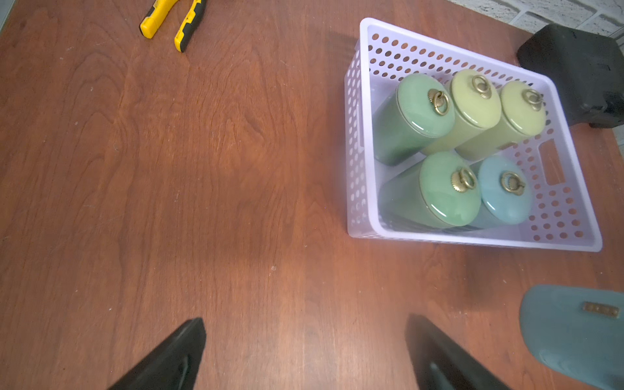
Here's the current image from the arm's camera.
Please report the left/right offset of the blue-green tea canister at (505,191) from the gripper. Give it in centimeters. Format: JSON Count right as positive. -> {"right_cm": 22.3}
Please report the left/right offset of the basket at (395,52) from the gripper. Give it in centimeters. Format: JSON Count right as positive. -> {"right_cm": 12.7}
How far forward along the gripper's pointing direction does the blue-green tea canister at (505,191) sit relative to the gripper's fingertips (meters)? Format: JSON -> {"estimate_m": 0.160}
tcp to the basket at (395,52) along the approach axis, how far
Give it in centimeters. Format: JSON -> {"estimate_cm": 30.9}
